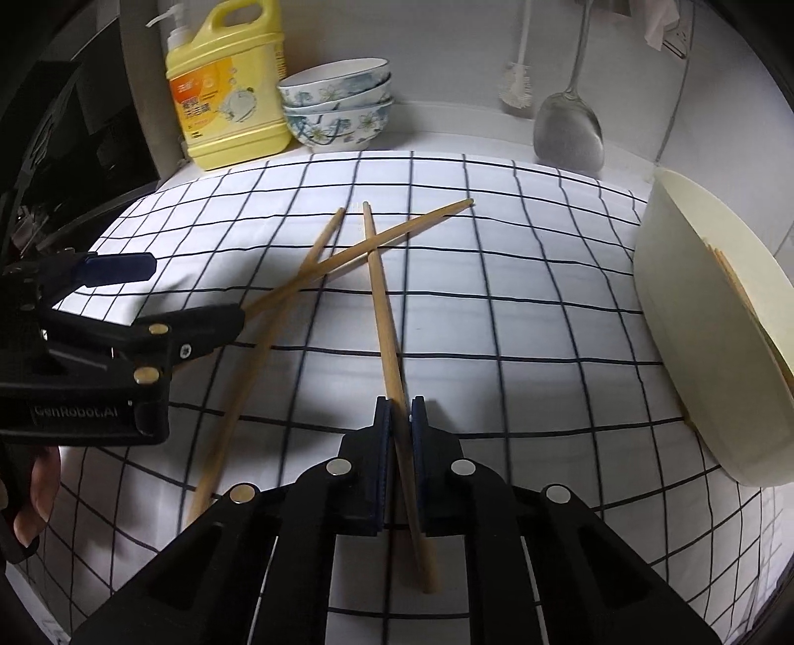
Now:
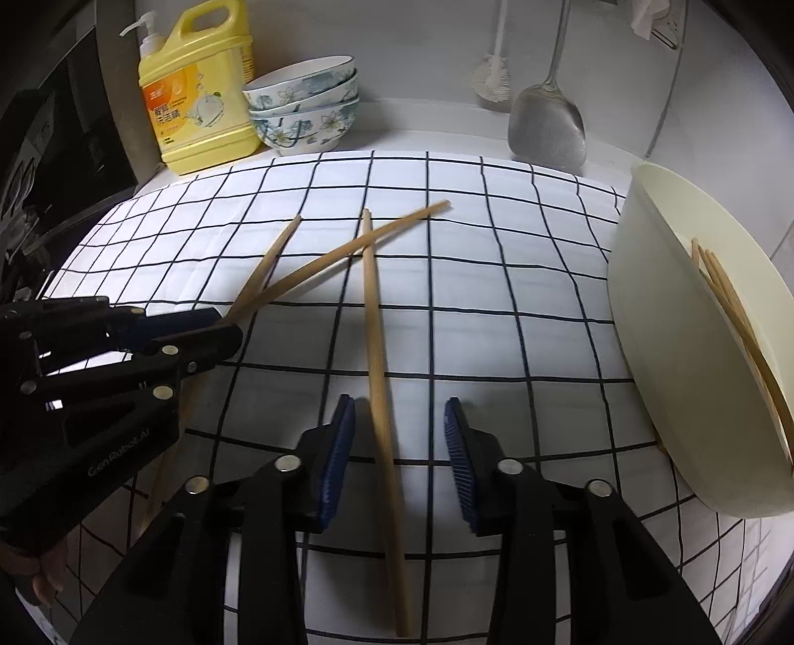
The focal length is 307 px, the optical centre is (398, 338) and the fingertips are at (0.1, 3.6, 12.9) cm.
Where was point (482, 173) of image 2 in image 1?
[515, 176]
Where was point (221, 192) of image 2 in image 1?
[259, 185]
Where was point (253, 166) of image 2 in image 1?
[291, 161]
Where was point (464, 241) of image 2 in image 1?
[507, 238]
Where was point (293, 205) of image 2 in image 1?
[339, 199]
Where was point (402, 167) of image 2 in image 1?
[441, 168]
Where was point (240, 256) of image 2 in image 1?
[290, 246]
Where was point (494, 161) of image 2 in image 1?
[525, 165]
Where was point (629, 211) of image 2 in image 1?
[654, 214]
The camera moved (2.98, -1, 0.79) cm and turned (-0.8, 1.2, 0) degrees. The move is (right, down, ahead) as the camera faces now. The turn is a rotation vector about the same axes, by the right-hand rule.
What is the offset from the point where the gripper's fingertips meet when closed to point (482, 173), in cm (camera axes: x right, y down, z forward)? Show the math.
In image 1: (515, 176)
Lens distortion: too large to triangulate
Estimated depth ≈ 22.6 cm
Right of the camera ≈ 7.2 cm
Down from the camera ≈ -14.0 cm
Offset = (right, down, depth) − fingertips = (7.2, -14.0, 22.6) − (0.1, 3.6, 12.9) = (7.1, -17.6, 9.7) cm
Between the fingers? no
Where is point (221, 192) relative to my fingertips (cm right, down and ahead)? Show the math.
In image 1: (259, 185)
Lens distortion: too large to triangulate
Estimated depth ≈ 22.3 cm
Right of the camera ≈ -16.3 cm
Down from the camera ≈ -13.4 cm
Offset = (right, down, depth) − fingertips = (-16.3, -13.4, 22.3) − (0.1, 3.6, 12.9) = (-16.4, -17.0, 9.4) cm
Between the fingers? no
